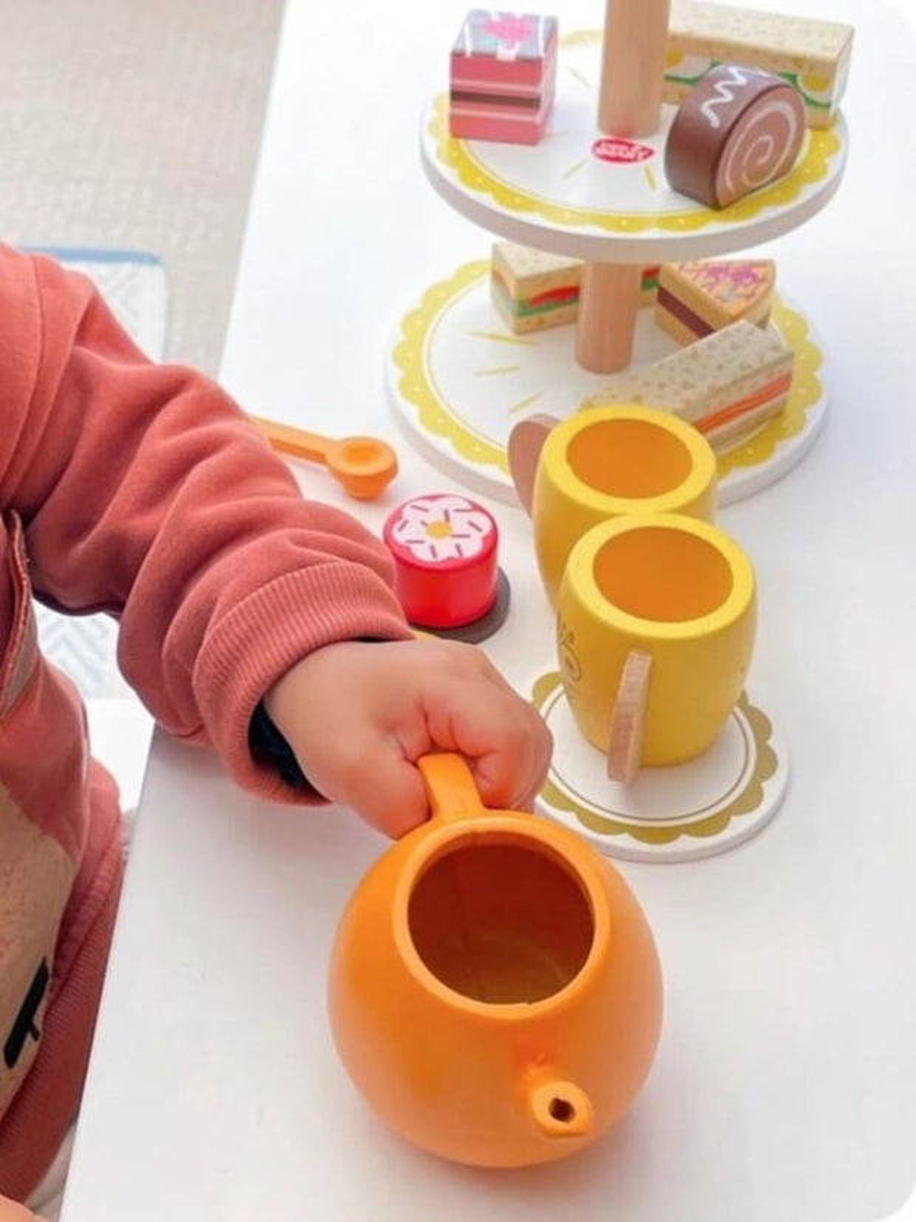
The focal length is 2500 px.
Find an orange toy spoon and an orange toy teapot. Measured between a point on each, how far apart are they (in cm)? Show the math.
Orange toy spoon: at (337, 457), depth ≈ 79.8 cm
Orange toy teapot: at (495, 983), depth ≈ 64.2 cm
Offset across the image ≈ 15.3 cm
Depth offset = 79.8 − 64.2 = 15.6 cm
Straight-line distance = √(offset across the image² + depth offset²) = √(15.3² + 15.6²) = 21.9 cm
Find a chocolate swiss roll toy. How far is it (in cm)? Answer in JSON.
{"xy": [733, 135], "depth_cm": 74.8}
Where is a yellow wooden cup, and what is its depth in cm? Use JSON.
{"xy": [658, 621], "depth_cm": 70.4}
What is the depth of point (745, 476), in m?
0.80
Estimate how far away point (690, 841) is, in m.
0.70
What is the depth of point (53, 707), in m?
0.79
